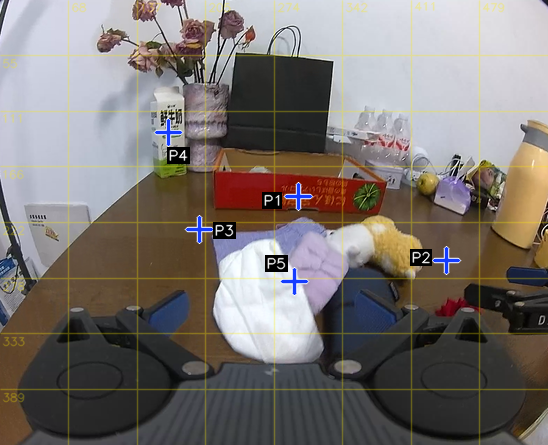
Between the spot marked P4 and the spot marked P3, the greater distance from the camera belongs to the spot marked P4.
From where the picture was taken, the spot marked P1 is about 0.457 m away.
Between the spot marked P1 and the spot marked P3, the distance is 0.181 m.
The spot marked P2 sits 0.354 m from the camera.
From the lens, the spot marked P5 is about 0.206 m away.
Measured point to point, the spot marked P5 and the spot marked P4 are 0.526 m apart.
